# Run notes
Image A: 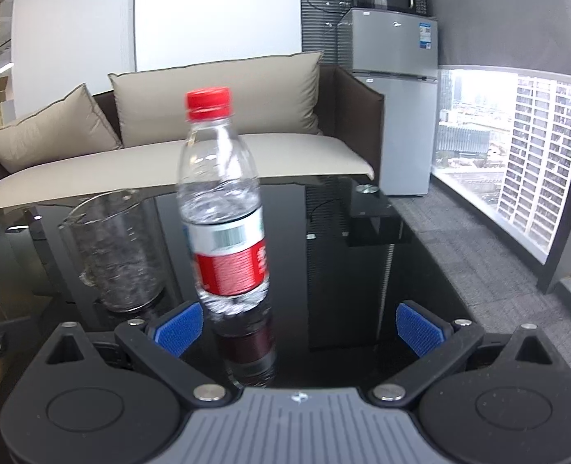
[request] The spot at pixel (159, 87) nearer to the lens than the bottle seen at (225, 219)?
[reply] No
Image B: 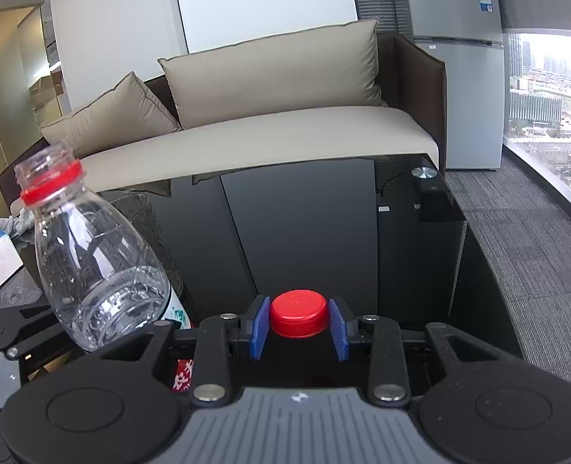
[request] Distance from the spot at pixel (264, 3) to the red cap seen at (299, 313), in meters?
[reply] 1.79
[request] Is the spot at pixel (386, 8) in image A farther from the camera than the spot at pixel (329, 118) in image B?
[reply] Yes
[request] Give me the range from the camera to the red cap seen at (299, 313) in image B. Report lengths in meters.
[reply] 0.13
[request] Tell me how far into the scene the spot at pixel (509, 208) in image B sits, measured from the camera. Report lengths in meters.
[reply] 1.14
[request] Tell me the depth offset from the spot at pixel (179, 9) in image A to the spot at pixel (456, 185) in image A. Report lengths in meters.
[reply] 0.33
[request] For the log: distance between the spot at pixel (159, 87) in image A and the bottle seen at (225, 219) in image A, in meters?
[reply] 1.35
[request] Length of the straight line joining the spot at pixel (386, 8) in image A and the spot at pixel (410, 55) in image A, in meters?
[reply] 0.35
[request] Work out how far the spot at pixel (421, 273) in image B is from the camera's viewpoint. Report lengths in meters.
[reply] 0.28
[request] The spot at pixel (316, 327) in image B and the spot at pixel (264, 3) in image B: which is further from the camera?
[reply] spot at pixel (264, 3) in image B
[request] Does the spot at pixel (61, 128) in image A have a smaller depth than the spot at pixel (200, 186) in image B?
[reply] No
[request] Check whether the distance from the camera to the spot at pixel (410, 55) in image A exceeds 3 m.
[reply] No
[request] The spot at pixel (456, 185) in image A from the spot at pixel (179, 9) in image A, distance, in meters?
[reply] 2.03
